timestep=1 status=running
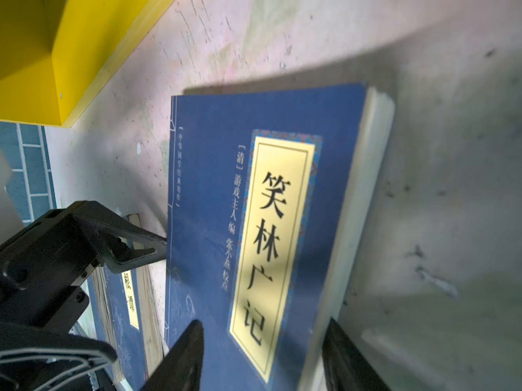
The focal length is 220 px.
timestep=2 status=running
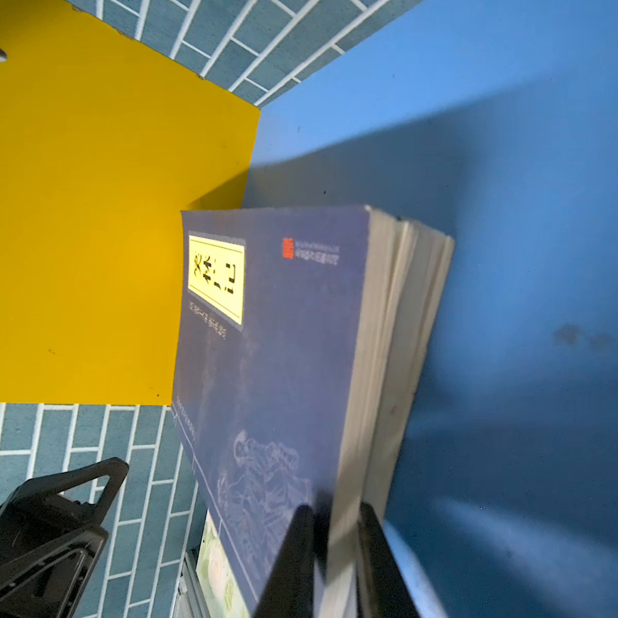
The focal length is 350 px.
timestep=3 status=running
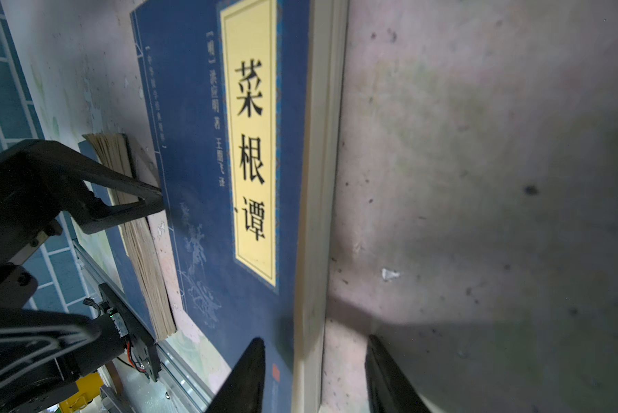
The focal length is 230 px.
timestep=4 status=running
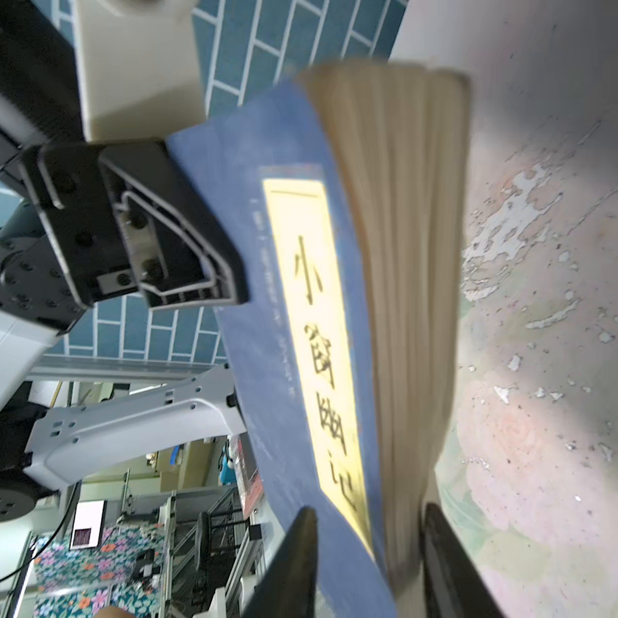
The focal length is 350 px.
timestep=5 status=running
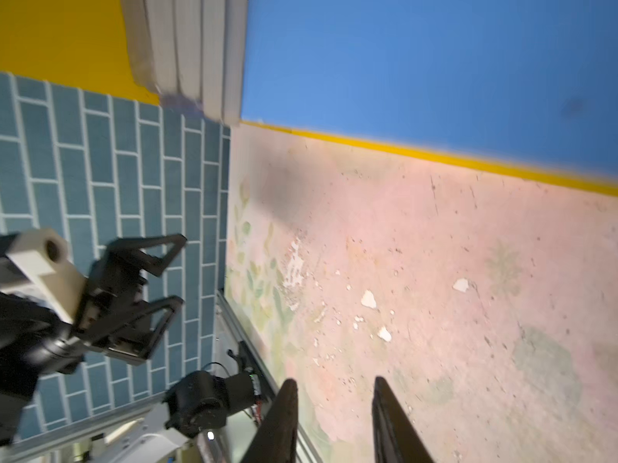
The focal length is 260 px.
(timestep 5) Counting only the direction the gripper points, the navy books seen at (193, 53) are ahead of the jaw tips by 8 centimetres.
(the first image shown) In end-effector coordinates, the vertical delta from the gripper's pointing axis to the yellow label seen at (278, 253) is 4 centimetres up.
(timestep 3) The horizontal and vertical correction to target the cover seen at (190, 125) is 6 centimetres to the left and 7 centimetres up.
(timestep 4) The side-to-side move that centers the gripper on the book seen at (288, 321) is 2 centimetres to the left.
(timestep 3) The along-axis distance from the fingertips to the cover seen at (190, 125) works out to 7 centimetres.
